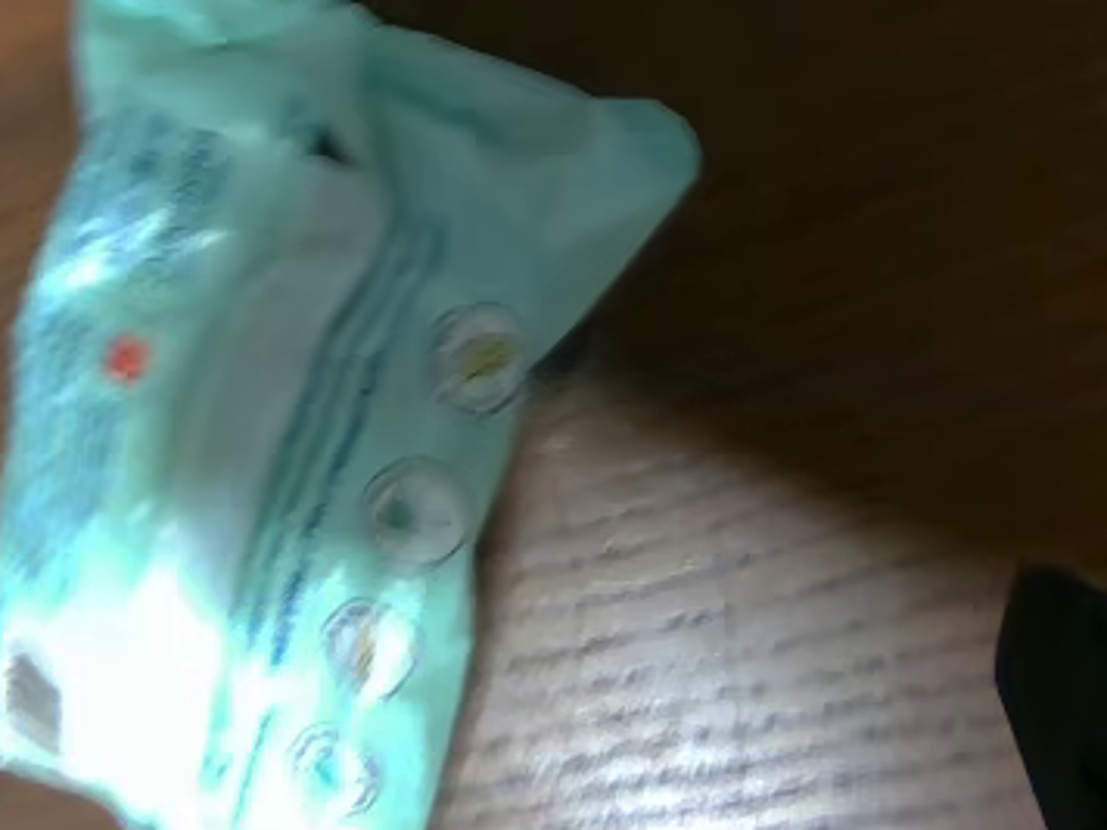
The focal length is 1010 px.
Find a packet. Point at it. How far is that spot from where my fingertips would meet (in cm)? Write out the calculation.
Where the fingertips would meet: at (464, 683), depth ~ 9.5 cm
Packet: at (362, 206), depth ~ 11.8 cm
Forward = object depth - fingertip depth = 11.8 - 9.5 = 2.3 cm
Right of the fingertips ~ -1.2 cm
Down from the fingertips ~ -4.7 cm
Straight-line distance = sqrt(forward**2 + right**2 + down**2) = sqrt(2.3**2 + (-1.2)**2 + (-4.7)**2) = 5.4 cm
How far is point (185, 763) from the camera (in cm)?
12.5
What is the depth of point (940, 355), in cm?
12.4
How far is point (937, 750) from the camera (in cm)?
12.7
